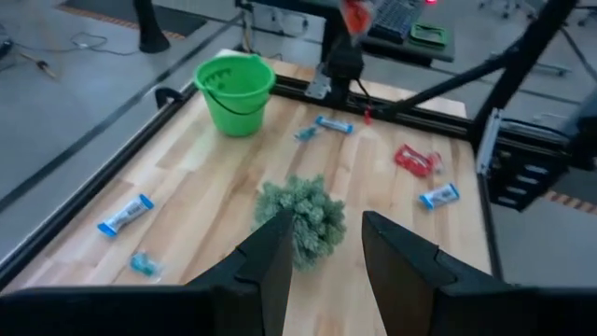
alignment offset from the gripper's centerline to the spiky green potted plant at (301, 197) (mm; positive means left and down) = 10, 126
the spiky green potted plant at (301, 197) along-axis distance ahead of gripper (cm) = 29
